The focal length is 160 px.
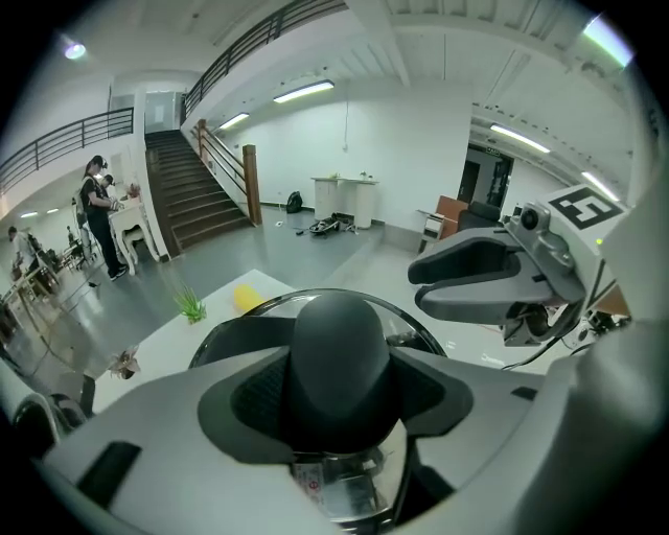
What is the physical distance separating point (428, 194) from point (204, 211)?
11.588 ft

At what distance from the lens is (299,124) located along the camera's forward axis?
2.472 meters

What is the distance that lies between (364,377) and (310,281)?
4.081ft

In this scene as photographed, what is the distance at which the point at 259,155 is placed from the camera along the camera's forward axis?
10.606 ft

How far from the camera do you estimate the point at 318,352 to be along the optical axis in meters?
0.093

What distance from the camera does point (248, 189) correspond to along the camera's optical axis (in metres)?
2.136

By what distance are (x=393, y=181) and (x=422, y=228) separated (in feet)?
2.952

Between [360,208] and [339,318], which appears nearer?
[339,318]

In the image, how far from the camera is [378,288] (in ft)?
5.436

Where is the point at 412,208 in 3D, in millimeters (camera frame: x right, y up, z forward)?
(1216, 986, 2314)

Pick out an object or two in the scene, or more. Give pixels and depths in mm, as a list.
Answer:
- black knob [339, 334]: 100 mm

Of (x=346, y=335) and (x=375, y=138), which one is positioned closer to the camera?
(x=346, y=335)

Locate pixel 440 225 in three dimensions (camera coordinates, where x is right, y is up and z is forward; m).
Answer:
(1.395, 0.598, 1.865)

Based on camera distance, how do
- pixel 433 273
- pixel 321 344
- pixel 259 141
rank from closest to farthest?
pixel 321 344 < pixel 433 273 < pixel 259 141

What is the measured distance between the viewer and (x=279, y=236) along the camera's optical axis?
2.062 meters

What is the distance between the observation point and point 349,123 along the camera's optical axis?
2.103 m

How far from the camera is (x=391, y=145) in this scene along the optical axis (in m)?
2.015

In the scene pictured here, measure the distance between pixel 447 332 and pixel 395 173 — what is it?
2314mm
